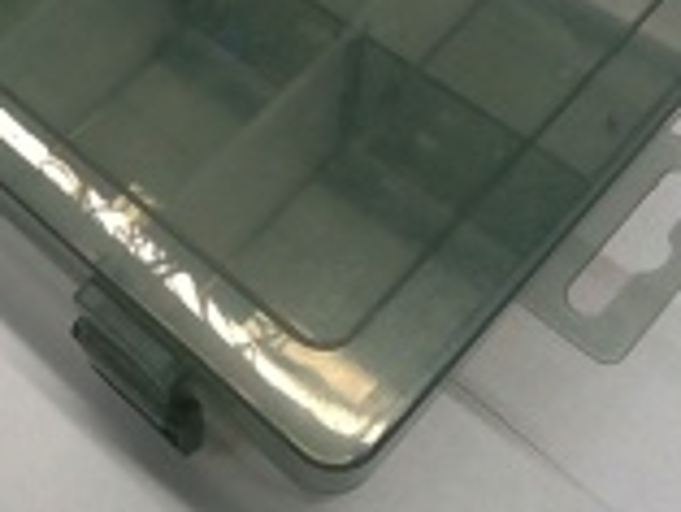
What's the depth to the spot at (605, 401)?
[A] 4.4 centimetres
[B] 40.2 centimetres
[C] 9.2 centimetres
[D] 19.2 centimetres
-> [D]
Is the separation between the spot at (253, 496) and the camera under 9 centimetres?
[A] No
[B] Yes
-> [A]
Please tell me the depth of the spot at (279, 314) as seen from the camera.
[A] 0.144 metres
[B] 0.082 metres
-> [A]
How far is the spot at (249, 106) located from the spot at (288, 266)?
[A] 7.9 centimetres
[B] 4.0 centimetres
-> [B]
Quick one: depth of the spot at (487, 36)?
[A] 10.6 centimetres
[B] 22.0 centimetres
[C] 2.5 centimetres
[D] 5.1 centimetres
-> [B]
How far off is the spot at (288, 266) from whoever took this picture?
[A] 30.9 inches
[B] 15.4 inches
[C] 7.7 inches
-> [C]
